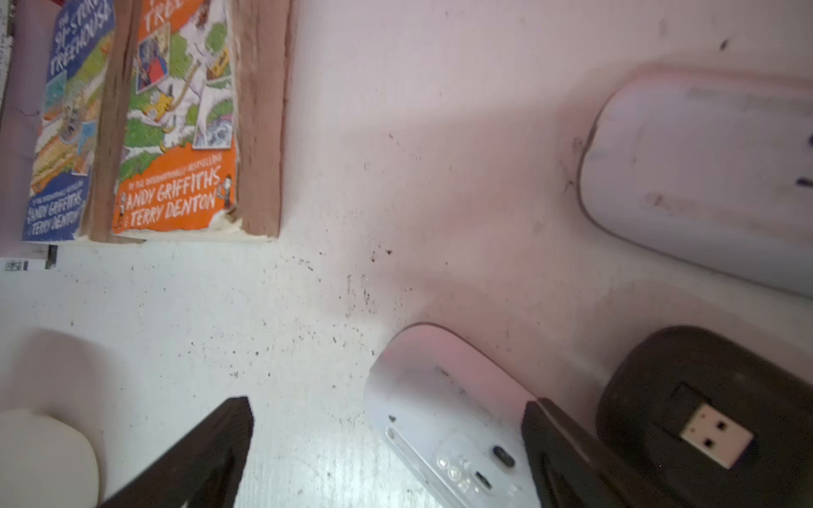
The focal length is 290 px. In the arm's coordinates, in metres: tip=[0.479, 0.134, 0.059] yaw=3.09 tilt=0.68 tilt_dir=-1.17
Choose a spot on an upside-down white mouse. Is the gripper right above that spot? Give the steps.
Upside-down white mouse: at (443, 417)
Where the gripper would land: (412, 393)
Gap right in the image ≈ 0.012 m
Gap up in the image ≈ -0.007 m
Image right, in the arm's axes = (cos(yaw), sin(yaw)) = (cos(3.09), sin(3.09)) = (-0.999, 0.052)
Image up, in the arm's axes = (-sin(yaw), cos(yaw)) = (-0.052, -0.999)
Move = gap right × image right + gap up × image up = 0.012 × (-0.999, 0.052) + (-0.007) × (-0.052, -0.999) = (-0.012, 0.008) m
New position = tip + move = (0.479, 0.134) + (-0.012, 0.008) = (0.467, 0.142) m
Length of the move = √((-0.012)² + 0.008²) = 0.014 m
Lined up (within 0.02 m)? 0.014 < 0.02, so yes
